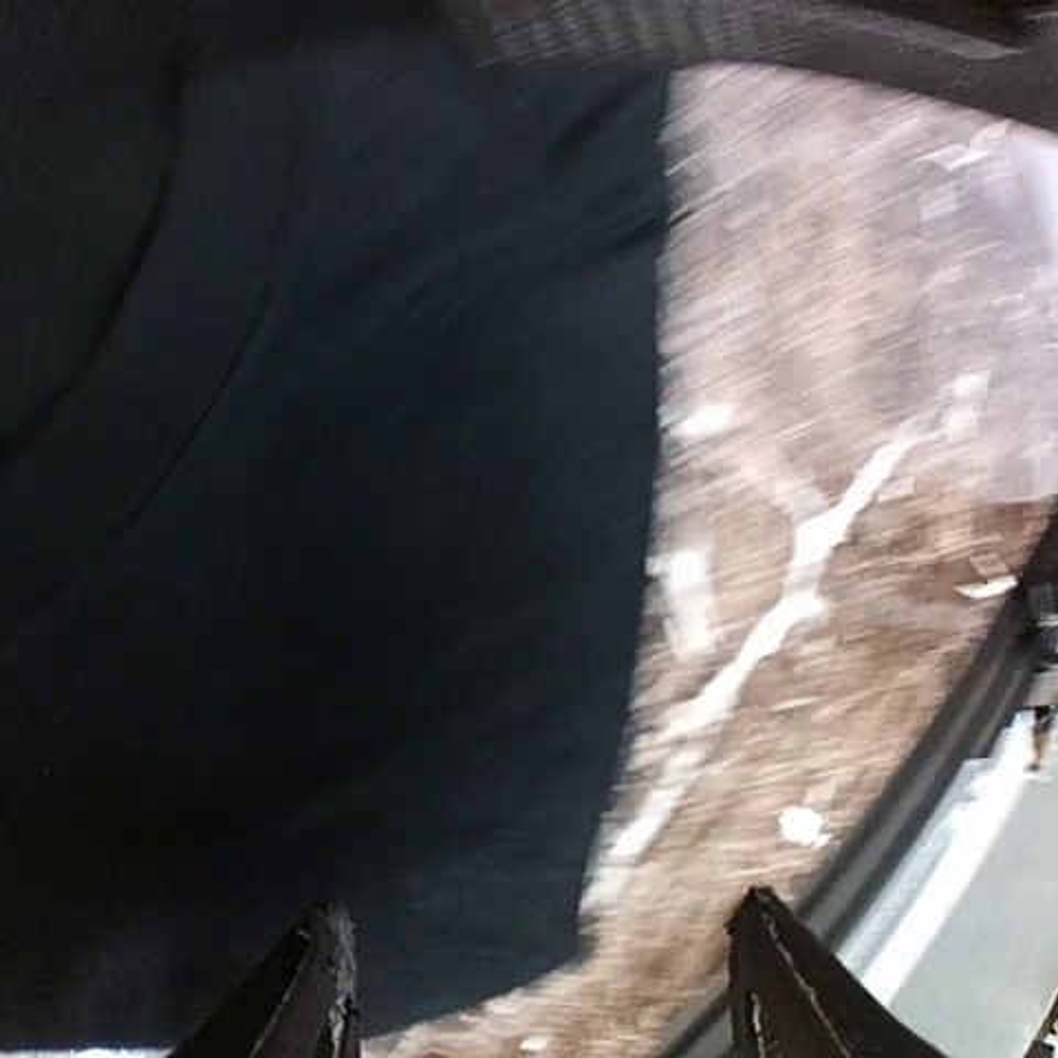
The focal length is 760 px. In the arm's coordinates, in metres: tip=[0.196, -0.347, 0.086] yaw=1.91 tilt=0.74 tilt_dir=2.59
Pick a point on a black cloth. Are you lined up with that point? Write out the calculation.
Black cloth: pixel (250, 320)
Where the gripper would land if lowered straight down: (350, 795)
Error right in the picture ≈ -0.020 m
Error up in the picture ≈ 0.098 m
Picture right, in the arm's axes = (cos(yaw), sin(yaw)) = (cos(1.91), sin(1.91)) = (-0.333, 0.943)
Picture up, in the arm's axes = (-sin(yaw), cos(yaw)) = (-0.943, -0.333)
Move = error right · picture right + error up · picture up = -0.020 · (-0.333, 0.943) + 0.098 · (-0.943, -0.333) = (-0.086, -0.051) m
New position = tip + move = (0.196, -0.347) + (-0.086, -0.051) = (0.110, -0.398) m
Distance to move = √((-0.086)² + (-0.051)²) = 0.100 m
Lined up (within 0.02 m)? 0.100 ≥ 0.02, so no
